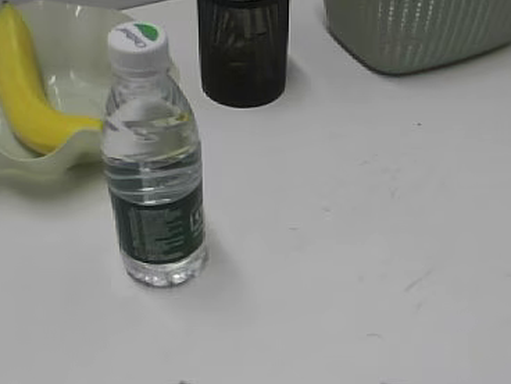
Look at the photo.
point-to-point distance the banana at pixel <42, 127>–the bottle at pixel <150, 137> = 190mm
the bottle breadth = 53mm
